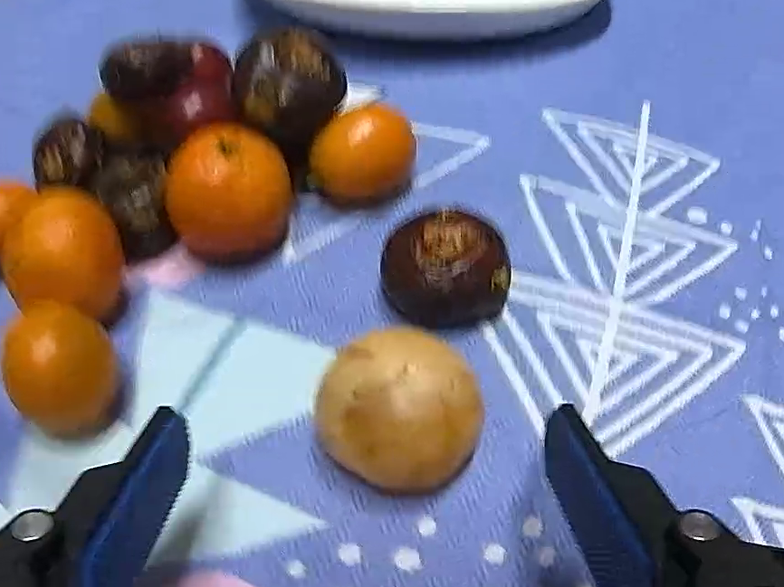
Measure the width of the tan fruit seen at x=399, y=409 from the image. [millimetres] 41 millimetres, roughly.
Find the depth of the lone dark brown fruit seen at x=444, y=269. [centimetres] About 16.4 centimetres from the camera.
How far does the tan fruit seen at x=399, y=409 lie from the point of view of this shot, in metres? 0.123 metres or so.
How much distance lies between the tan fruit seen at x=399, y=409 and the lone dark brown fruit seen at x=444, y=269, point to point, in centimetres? Around 5.4 centimetres, point to point.
